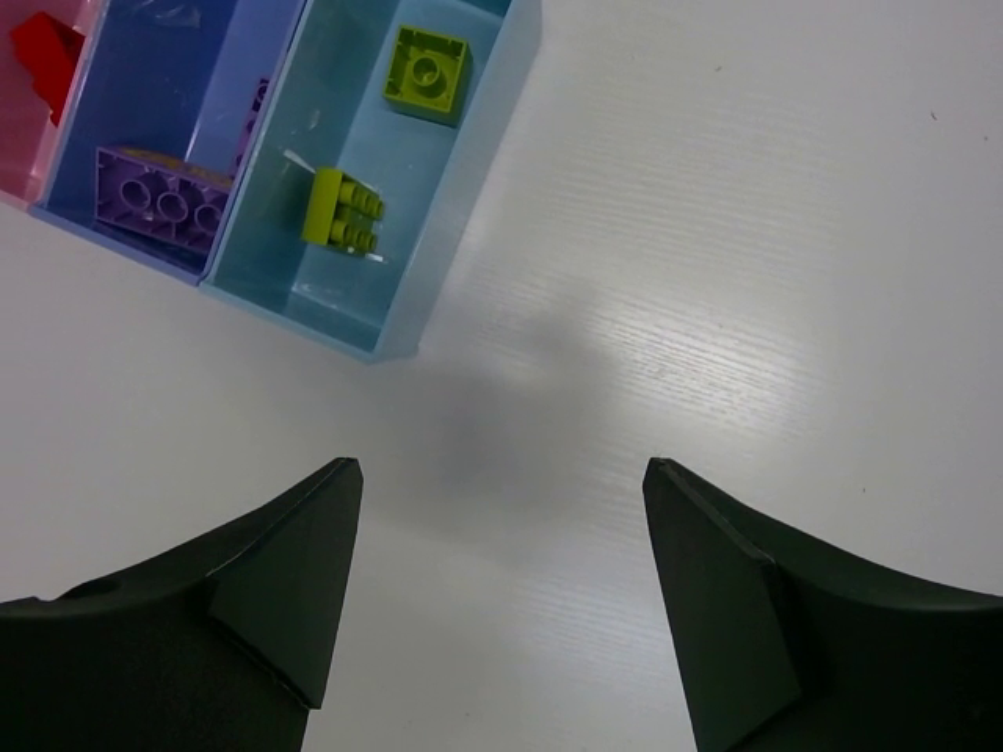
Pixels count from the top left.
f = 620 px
width (the small dark green lego brick @ x=430, y=66) ... 35 millimeters
